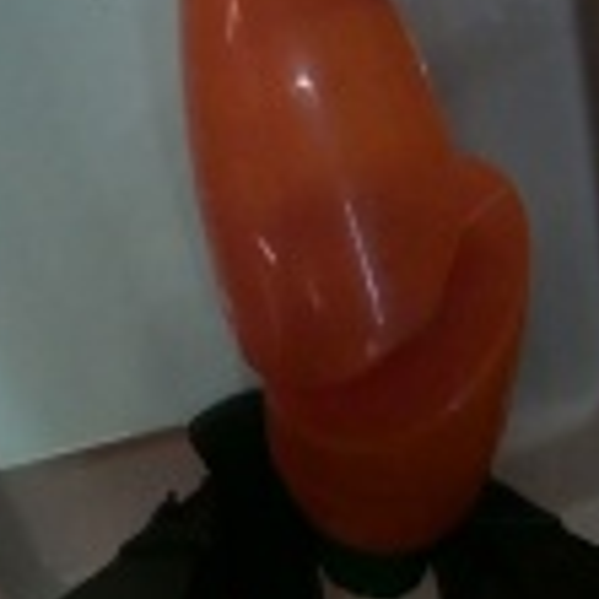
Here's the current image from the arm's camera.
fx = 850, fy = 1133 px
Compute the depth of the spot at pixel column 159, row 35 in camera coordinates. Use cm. roughly 13 cm
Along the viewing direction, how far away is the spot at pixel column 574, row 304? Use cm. roughly 15 cm
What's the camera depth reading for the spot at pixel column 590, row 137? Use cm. roughly 14 cm
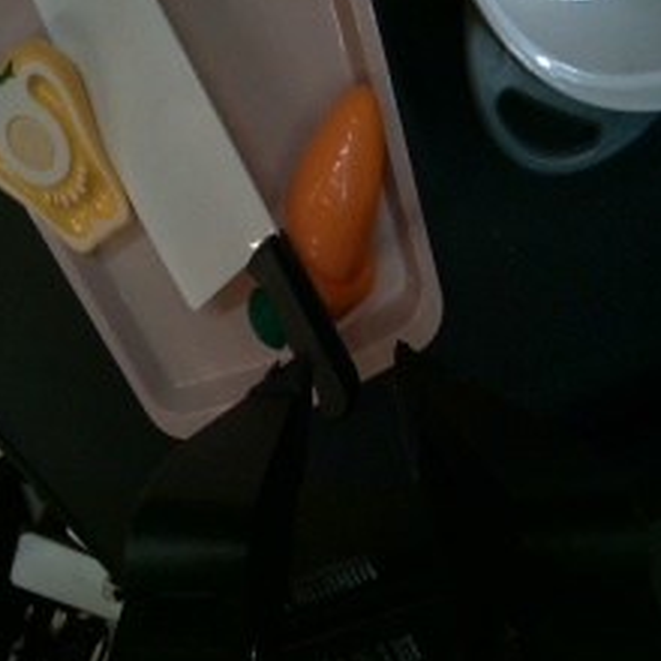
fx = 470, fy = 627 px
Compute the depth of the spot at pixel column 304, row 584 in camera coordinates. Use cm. roughly 29 cm
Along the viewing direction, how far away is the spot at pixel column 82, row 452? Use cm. roughly 25 cm
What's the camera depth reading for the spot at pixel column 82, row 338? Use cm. roughly 22 cm
